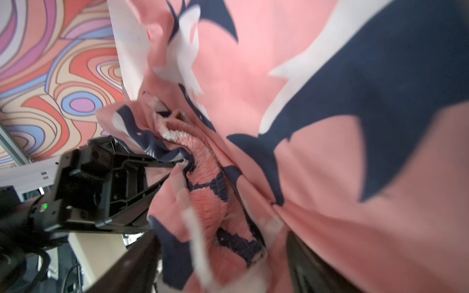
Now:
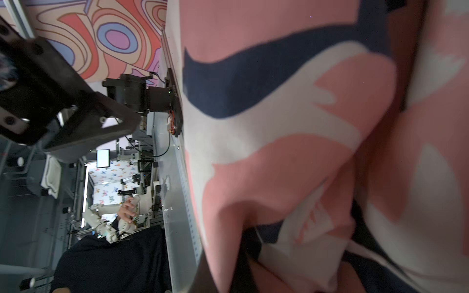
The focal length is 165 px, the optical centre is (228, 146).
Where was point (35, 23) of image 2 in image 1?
[0, 115]
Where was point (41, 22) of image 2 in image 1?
[6, 113]
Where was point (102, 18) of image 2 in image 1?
[63, 92]
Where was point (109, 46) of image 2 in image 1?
[76, 113]
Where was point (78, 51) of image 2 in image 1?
[47, 127]
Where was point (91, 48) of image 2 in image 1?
[59, 121]
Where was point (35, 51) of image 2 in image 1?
moved
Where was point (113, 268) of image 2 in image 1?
out of view
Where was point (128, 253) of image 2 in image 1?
out of view
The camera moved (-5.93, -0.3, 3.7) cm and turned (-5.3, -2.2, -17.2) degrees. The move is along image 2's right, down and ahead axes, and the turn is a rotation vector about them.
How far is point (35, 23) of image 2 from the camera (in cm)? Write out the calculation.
In image 1: (0, 115)
Lens distortion: small, but non-square pixels can throw off triangulation
Depth by eye ~ 45.0 cm
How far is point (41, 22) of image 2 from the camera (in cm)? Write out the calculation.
In image 1: (6, 113)
Lens distortion: small, but non-square pixels can throw off triangulation
Depth by eye ~ 45.4 cm
